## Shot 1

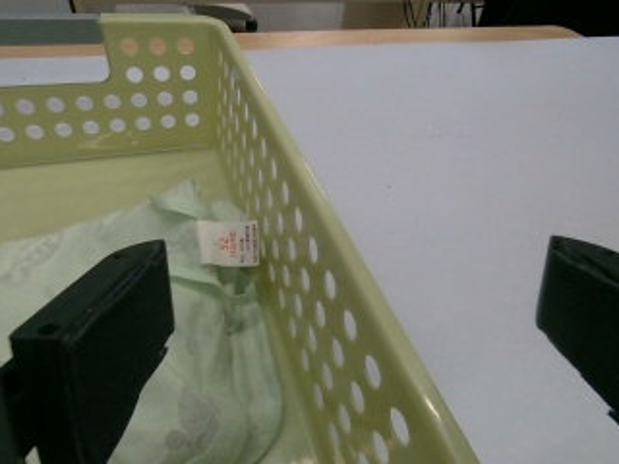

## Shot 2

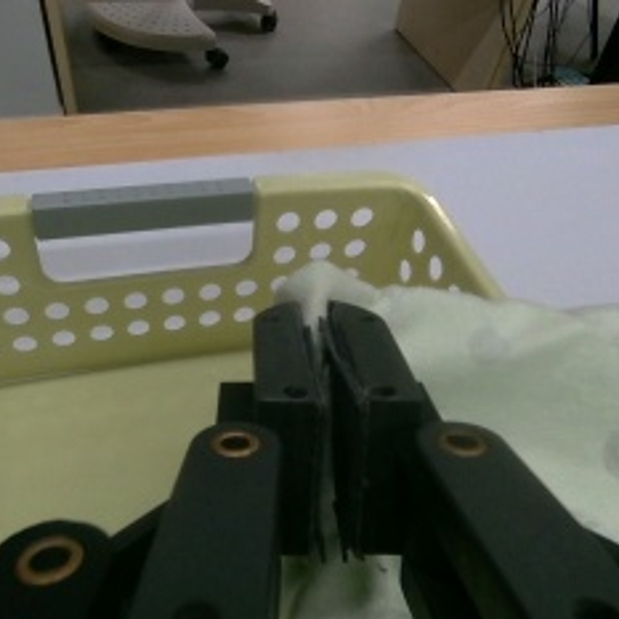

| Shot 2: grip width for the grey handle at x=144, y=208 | 1.5 centimeters |
